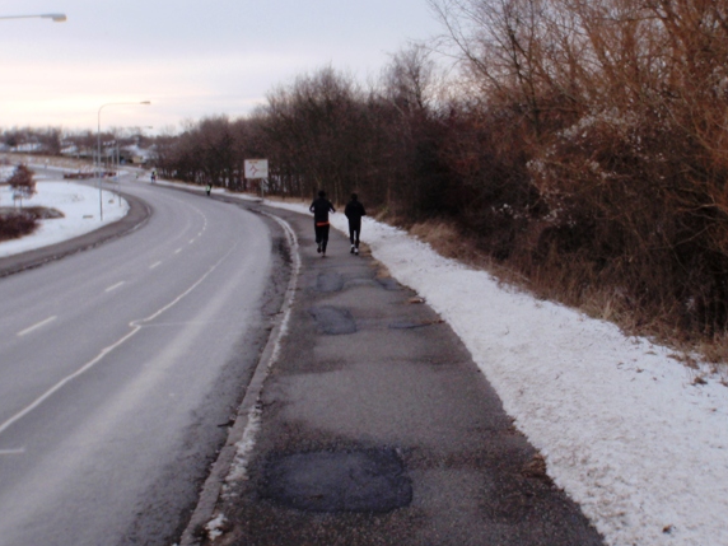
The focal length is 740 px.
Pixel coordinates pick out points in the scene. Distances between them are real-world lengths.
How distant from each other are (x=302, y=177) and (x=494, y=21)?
52760 millimetres

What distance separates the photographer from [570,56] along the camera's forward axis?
46.3ft

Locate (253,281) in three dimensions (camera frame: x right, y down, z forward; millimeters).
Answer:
(-2809, 217, 19008)

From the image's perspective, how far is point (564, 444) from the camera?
6.16 metres

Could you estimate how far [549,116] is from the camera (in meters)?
16.2

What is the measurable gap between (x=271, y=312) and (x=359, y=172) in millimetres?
40209

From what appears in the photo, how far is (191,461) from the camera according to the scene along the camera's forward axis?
6503 millimetres

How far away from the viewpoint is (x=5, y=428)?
24.4ft

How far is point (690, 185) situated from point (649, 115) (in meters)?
1.58

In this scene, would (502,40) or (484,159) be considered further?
(484,159)

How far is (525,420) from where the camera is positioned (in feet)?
22.8

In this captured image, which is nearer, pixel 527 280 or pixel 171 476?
pixel 171 476

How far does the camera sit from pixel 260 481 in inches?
232

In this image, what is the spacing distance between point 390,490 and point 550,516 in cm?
122

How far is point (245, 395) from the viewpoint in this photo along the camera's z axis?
338 inches

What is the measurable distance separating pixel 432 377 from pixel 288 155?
5939 centimetres

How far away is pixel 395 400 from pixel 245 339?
438 centimetres

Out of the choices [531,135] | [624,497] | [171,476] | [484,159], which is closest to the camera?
[624,497]

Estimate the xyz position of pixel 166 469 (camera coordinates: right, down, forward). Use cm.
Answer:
(-167, 165, 632)

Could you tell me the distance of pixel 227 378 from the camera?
369 inches

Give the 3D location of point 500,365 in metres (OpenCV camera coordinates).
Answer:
(1.66, 1.12, 8.90)

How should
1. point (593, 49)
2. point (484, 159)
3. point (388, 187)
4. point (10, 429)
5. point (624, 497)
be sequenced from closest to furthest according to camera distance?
point (624, 497)
point (10, 429)
point (593, 49)
point (484, 159)
point (388, 187)

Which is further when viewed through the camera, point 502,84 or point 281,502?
point 502,84
